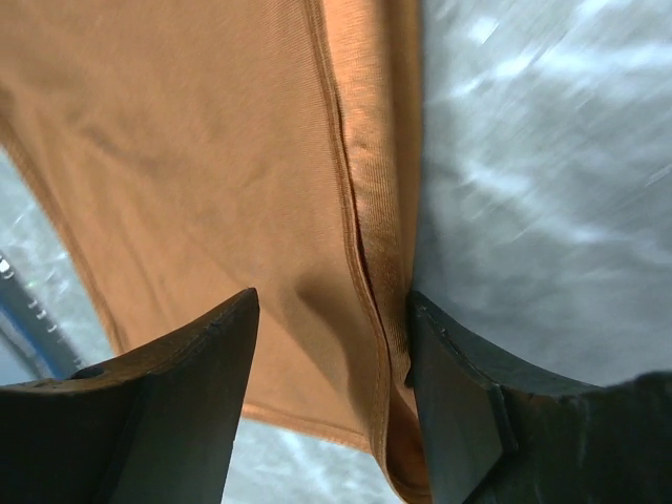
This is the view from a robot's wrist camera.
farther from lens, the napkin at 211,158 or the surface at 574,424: The napkin at 211,158
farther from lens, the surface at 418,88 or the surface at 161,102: The surface at 161,102
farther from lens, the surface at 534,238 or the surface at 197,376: The surface at 534,238
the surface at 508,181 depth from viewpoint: 117 mm
